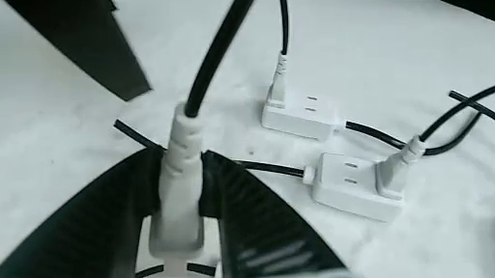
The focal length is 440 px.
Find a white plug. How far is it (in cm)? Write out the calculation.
Position in the image: (177, 228)
Endpoints: (159, 179), (201, 184)
Size in pixels = sqrt((201 - 159)^2 + (184 - 179)^2) = 42 px
Physical size ≈ 1.2 cm
Distance = focal length * physical size / size in pixels = 440 * 1.2 / 42 = 12.6 cm
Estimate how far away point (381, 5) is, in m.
0.446
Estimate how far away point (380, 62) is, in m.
0.376
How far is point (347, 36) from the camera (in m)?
0.406
